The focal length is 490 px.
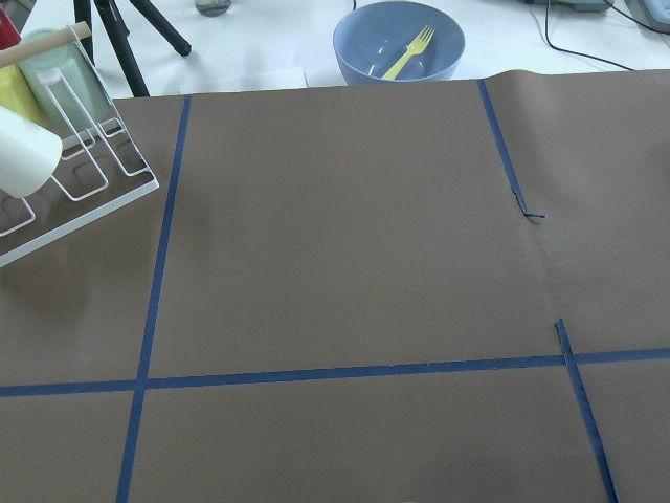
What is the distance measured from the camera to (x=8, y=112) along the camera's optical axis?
44.4 cm

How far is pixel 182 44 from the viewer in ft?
2.741

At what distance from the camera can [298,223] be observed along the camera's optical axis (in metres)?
0.545

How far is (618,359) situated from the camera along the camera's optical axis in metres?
0.454

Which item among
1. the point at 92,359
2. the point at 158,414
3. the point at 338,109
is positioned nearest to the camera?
the point at 158,414

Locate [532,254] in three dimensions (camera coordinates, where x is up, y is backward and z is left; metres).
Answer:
(0.000, -0.517, -0.209)

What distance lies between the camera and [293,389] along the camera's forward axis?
0.447 metres

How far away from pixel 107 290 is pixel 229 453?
0.706ft

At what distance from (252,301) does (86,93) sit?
10.81 inches

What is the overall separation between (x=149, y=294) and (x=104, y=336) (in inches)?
2.28

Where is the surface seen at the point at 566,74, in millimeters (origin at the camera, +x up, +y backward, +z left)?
(243, -659, -314)

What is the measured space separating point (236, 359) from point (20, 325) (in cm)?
22.5

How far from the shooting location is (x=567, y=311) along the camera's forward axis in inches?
18.95

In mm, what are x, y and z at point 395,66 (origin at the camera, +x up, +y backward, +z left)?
(297, -771, -94)

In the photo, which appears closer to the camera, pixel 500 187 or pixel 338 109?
pixel 500 187

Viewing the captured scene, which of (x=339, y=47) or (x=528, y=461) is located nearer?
(x=528, y=461)

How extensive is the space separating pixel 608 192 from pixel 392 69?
38.0 centimetres

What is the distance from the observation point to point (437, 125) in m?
0.619

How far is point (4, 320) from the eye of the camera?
1.606 ft

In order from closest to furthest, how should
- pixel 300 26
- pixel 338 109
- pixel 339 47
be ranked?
1. pixel 338 109
2. pixel 339 47
3. pixel 300 26

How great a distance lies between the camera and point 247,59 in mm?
851

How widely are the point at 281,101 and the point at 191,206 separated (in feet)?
0.647

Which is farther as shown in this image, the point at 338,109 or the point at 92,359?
the point at 338,109
